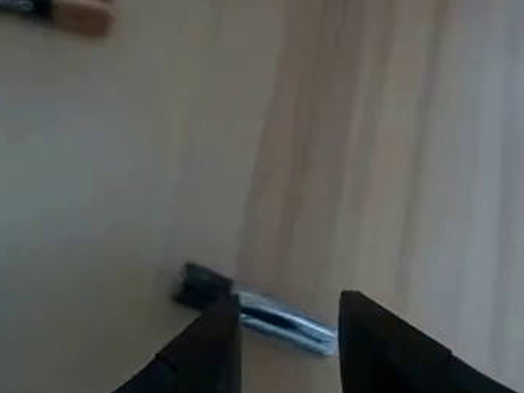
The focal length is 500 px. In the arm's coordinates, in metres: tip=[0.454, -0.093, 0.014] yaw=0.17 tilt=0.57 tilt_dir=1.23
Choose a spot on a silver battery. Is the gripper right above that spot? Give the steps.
Silver battery: at (257, 312)
Going straight down, the gripper lands at: (253, 310)
Offset right in the image ≈ 0.001 m
Offset up in the image ≈ 0.000 m
Image right, in the arm's axes = (cos(yaw), sin(yaw)) = (cos(0.17), sin(0.17)) = (0.986, 0.169)
Image up, in the arm's axes = (-sin(yaw), cos(yaw)) = (-0.169, 0.986)
Move = offset right × image right + offset up × image up = 0.001 × (0.986, 0.169) + 0.000 × (-0.169, 0.986) = (0.001, 0.000) m
Goal = tip + move = (0.454, -0.093) + (0.001, 0.000) = (0.455, -0.093) m
Length of the move = √(0.001² + 0.000²) = 0.001 m
Lined up (within 0.02 m)? 0.001 < 0.02, so yes
